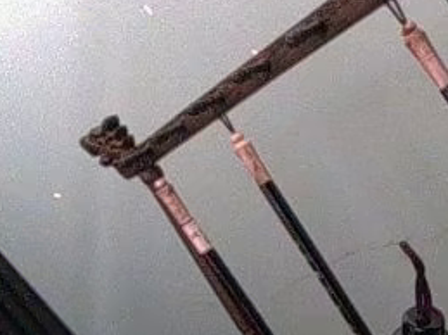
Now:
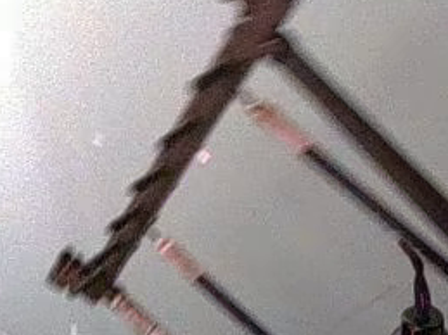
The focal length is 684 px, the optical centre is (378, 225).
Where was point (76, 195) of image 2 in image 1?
[105, 61]
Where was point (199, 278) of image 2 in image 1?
[267, 183]
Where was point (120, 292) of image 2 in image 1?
[162, 175]
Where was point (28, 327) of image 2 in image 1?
[8, 180]
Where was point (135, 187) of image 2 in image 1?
[231, 77]
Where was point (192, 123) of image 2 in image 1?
[325, 25]
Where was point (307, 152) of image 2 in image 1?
out of view
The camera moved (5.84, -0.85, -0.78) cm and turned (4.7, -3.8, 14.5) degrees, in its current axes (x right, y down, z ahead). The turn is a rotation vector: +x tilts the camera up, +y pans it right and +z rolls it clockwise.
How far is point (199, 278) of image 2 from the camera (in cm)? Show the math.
Same point in image 1: (267, 183)
Lens distortion: small
Corrected for the turn = (267, 183) rotated by (-4.7, 3.8, -14.5) degrees = (313, 262)
Disparity in x = 313 - 199 = 114 px
Pixels from centre = 313 - 378 = -65 px
Depth = (focal length * move right - pixels from centre * move ahead) / disparity = (684 * 5.84 - (-65) * (-0.78)) / 114 = (3994.56 - 50.7) / 114 = 3943.86 / 114 = 34.6 cm
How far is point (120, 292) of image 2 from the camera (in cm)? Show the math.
Same point in image 1: (162, 175)
Lens distortion: small
Corrected for the turn = (162, 175) rotated by (-4.7, 3.8, -14.5) degrees = (212, 280)
Disparity in x = 212 - 120 = 92 px
Pixels from centre = 212 - 378 = -166 px
Depth = (focal length * move right - pixels from centre * move ahead) / disparity = (684 * 5.84 - (-166) * (-0.78)) / 92 = (3994.56 - 129.48) / 92 = 3865.08 / 92 = 42.0 cm
